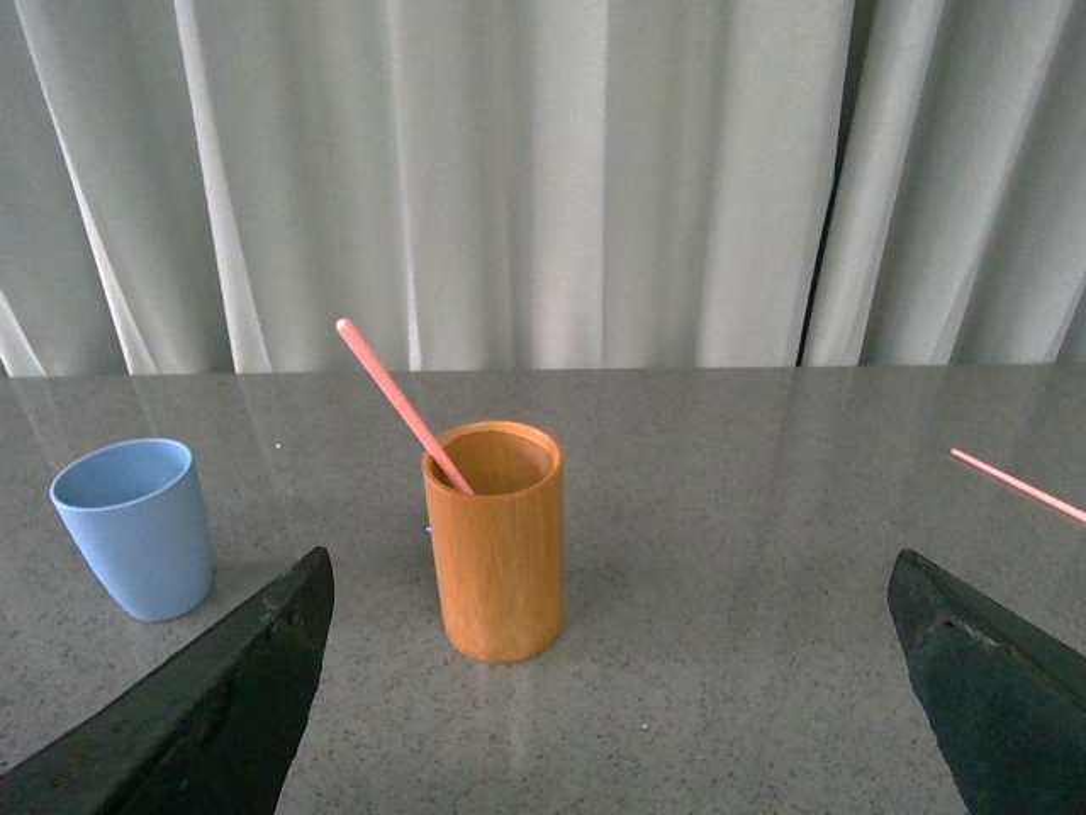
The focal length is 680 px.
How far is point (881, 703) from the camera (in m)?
0.387
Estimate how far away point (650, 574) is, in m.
0.479
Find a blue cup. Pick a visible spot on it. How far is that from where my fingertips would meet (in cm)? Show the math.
Where the fingertips would meet: pixel (597, 568), depth ≈ 10.0 cm
Blue cup: pixel (148, 573), depth ≈ 41.2 cm
Forward = object depth - fingertip depth = 41.2 - 10.0 = 31.2 cm
Right of the fingertips ≈ -25.1 cm
Down from the fingertips ≈ 7.4 cm
Straight-line distance = √(forward² + right² + down²) = √(31.2² + (-25.1)² + 7.4²) = 40.7 cm
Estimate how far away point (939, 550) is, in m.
0.500
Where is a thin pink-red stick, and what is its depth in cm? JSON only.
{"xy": [345, 326], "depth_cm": 31.3}
